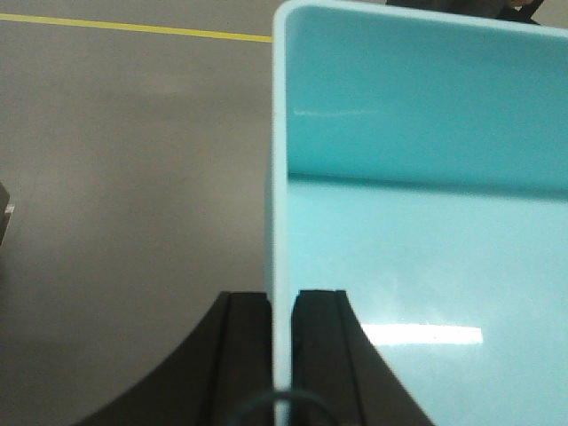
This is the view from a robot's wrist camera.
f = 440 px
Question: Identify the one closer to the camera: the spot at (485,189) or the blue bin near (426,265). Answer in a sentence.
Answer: Of the spot at (485,189) and the blue bin near (426,265), the lower depth value goes to the blue bin near (426,265).

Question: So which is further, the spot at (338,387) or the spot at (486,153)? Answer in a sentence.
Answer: Depth comparison of the spot at (338,387) and the spot at (486,153): the farther is the spot at (486,153).

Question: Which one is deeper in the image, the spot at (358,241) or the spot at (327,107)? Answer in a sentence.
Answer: As for the spot at (327,107) and the spot at (358,241), the farther away is the spot at (358,241).

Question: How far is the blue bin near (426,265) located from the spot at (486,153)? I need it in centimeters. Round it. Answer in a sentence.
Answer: The estimated distance from the spot at (486,153) to the blue bin near (426,265) is 8 cm.

